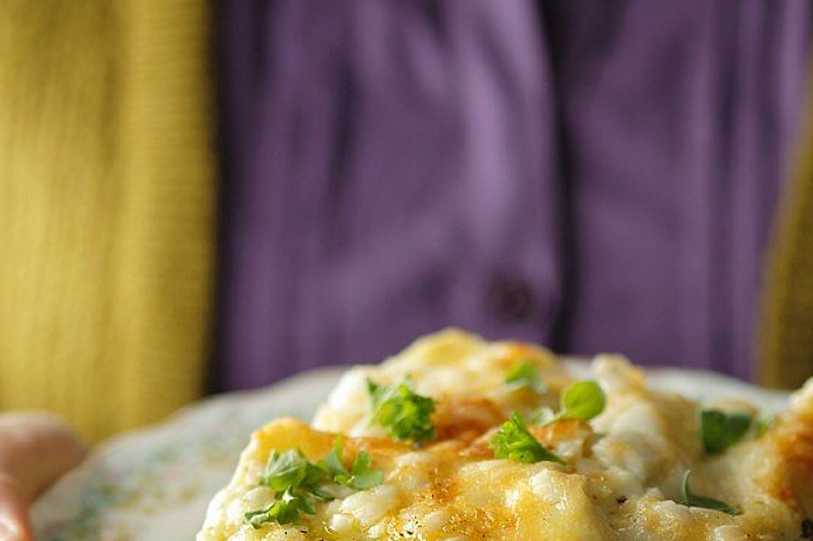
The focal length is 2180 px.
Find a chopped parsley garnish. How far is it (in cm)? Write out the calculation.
Position in the image: (308, 484)
Endpoints: (246, 510), (370, 458)
Apparent size = √((370 - 246)² + (510 - 458)²) = 134 px
Physical size ≈ 2.9 cm
Distance = focal length × physical size / apparent size = 2180 × 2.9 / 134 = 47.2 cm
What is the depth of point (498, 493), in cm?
45.8
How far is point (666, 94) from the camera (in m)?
0.634
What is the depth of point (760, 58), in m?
0.641
